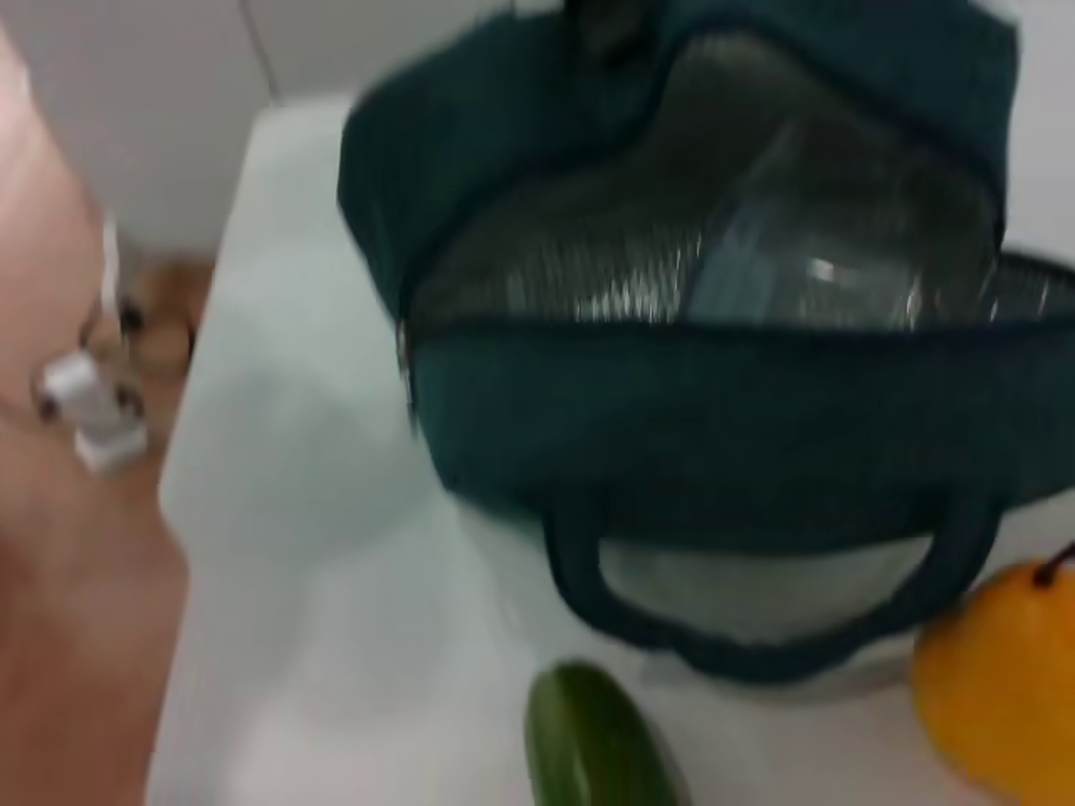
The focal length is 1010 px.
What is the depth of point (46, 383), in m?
1.792
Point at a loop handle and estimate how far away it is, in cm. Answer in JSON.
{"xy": [756, 612], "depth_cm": 37.0}
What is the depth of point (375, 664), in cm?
37.1
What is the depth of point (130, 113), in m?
1.712
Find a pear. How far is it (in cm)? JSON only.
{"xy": [998, 689], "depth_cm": 29.6}
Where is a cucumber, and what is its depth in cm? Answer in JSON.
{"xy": [598, 746], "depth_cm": 30.1}
